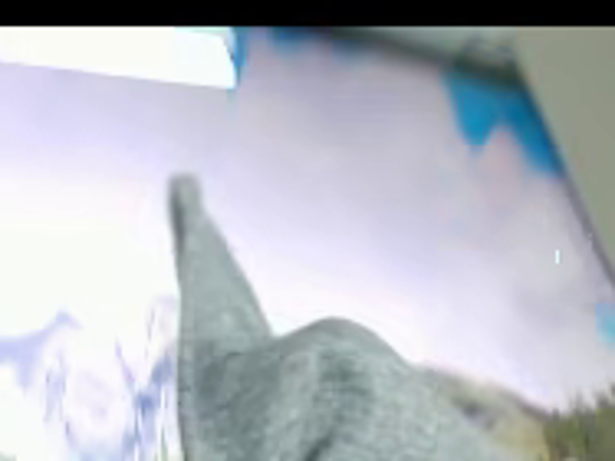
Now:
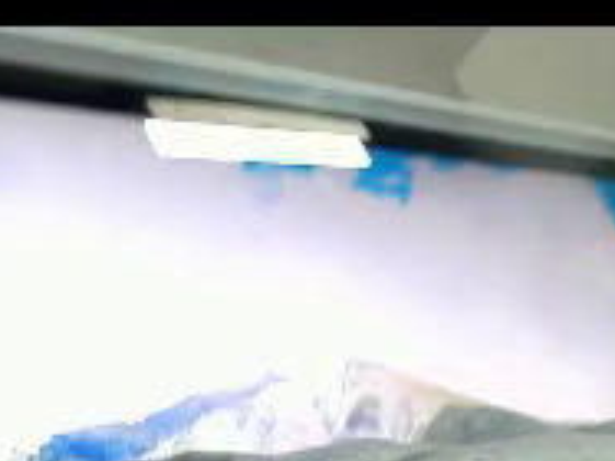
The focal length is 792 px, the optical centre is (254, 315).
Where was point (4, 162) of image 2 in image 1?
out of view
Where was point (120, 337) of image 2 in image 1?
out of view
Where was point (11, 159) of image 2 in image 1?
out of view
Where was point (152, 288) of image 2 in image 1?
out of view
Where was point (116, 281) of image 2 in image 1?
out of view
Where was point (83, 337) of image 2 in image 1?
out of view
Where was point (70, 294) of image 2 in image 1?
out of view
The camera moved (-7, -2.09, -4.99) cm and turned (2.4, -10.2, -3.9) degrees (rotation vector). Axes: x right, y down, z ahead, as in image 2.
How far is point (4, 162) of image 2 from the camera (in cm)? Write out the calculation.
In image 1: out of view, so can't triangulate
Depth ≈ 59.6 cm
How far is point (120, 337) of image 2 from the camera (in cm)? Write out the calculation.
In image 1: out of view, so can't triangulate
Depth ≈ 56.0 cm
